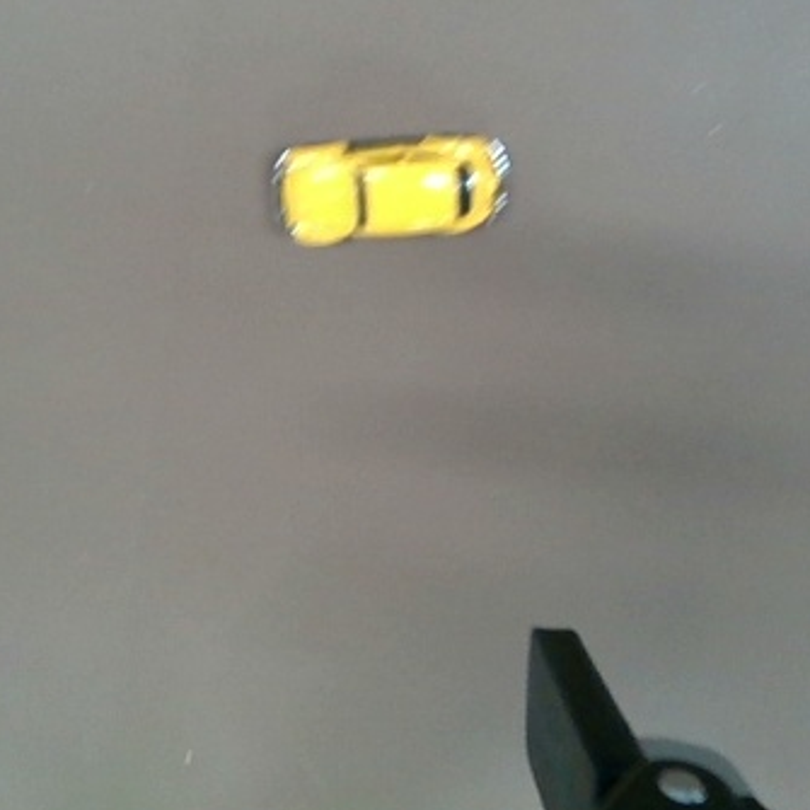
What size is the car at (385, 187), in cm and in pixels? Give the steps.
Physical span ≈ 11.2 cm
Edge pixels: (277, 197), (506, 178)
Span in pixels = √((506 - 277)² + (197 - 178)²) = 230 px
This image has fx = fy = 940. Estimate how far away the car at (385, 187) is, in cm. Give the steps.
Distance from the camera = focal length · physical span / span in pixels = 940 · 11.2 / 230 = 45.8 cm
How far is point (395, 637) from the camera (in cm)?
54.9
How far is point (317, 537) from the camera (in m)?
0.530
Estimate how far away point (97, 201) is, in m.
0.473
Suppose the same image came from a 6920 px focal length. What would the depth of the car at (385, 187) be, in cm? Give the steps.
Distance from the camera = focal length · physical span / span in pixels = 6920 · 11.2 / 230 = 337.0 cm
